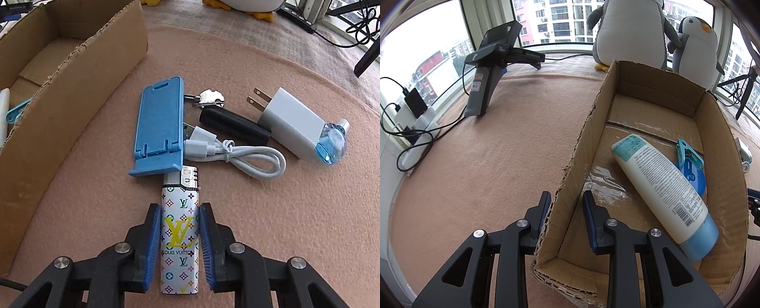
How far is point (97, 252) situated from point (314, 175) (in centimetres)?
16.8

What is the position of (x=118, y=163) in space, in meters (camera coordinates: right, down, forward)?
(-0.051, 0.007, 0.137)

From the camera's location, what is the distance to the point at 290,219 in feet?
0.41

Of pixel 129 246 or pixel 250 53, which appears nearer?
pixel 129 246

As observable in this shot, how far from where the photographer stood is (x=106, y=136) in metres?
0.14

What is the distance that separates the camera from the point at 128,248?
0.07 meters

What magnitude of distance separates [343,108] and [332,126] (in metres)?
0.05

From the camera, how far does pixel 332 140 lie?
131 mm

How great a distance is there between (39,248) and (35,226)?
17 millimetres

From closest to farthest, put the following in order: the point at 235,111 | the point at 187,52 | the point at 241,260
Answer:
the point at 241,260, the point at 235,111, the point at 187,52

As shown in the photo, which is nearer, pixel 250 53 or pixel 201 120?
pixel 201 120

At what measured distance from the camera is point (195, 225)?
0.365ft

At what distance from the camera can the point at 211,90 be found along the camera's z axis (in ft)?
0.54

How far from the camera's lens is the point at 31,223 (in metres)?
0.12

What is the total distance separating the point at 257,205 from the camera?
12.8cm

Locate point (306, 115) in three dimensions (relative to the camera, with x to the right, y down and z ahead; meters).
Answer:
(0.088, -0.029, 0.132)

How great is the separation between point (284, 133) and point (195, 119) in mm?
67

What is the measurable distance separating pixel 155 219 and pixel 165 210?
1.5 cm

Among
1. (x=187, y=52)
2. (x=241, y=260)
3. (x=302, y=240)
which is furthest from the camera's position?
(x=187, y=52)

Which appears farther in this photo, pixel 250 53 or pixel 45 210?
pixel 250 53

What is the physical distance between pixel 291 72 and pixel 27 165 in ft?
0.79

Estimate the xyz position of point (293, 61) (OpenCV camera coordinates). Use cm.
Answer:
(11.9, -10.5, 19.1)

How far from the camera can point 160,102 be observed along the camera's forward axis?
14.4 centimetres
